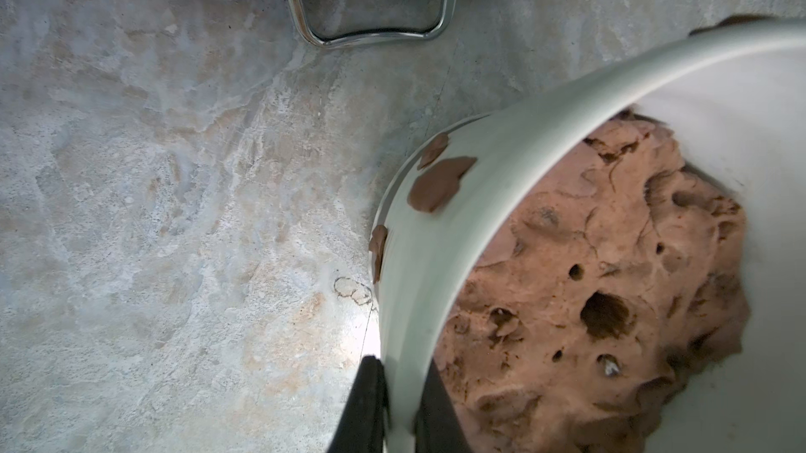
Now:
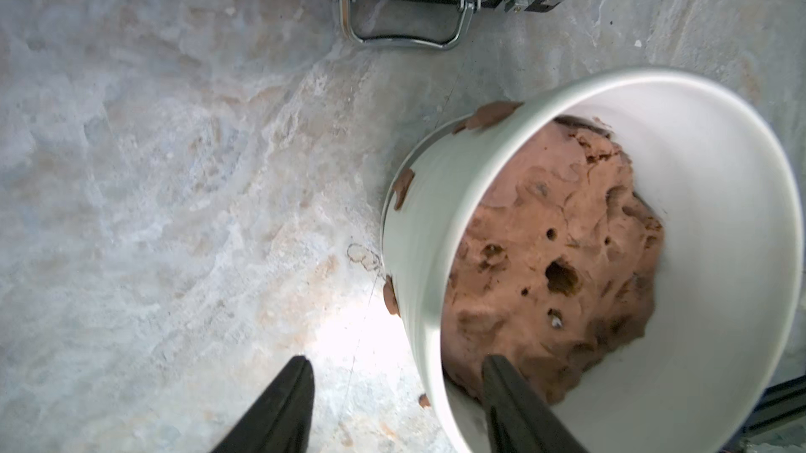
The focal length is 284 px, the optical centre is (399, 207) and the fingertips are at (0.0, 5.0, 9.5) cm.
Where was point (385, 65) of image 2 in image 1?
[358, 67]
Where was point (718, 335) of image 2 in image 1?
out of view
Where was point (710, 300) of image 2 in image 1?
out of view
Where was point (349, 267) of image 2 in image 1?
[337, 303]
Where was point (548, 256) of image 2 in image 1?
[578, 302]
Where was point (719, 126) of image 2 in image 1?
out of view
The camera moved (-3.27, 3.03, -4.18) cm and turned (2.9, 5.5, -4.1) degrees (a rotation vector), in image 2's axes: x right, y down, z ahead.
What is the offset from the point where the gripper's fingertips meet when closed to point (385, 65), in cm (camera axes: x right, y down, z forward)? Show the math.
In image 1: (358, 67)
Lens distortion: small
With the camera's turn undone = (358, 67) rotated by (-2.9, -5.5, 4.1) degrees = (341, 79)
Disparity in x = 341 - 385 = -44 px
Pixels from centre = 341 - 399 = -58 px
Depth = (focal length · move right - pixels from centre · move ahead) / disparity = (284 · (-3.27) - (-58) · (-4.18)) / (-44) = (-928.68 - 242.44) / (-44) = -1171.12 / (-44) = 26.6 cm
Right of the camera ≈ -1.2 cm
Down from the camera ≈ -12.5 cm
From the fingertips = (right, down, depth) - fingertips = (-1.2, -12.5, 26.6) - (0.0, 5.0, 9.5) = (-1.2, -17.5, 17.1) cm
Would closing now pinch that exact spot? no
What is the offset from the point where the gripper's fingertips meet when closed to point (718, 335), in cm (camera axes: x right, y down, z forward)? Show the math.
In image 1: out of view, so can't triangulate
Depth by eye ≈ 16.9 cm
Right of the camera ≈ 19.1 cm
Down from the camera ≈ 7.1 cm
From the fingertips = (right, down, depth) - fingertips = (19.1, 7.1, 16.9) - (0.0, 5.0, 9.5) = (19.1, 2.1, 7.4) cm
Would closing now pinch that exact spot? no
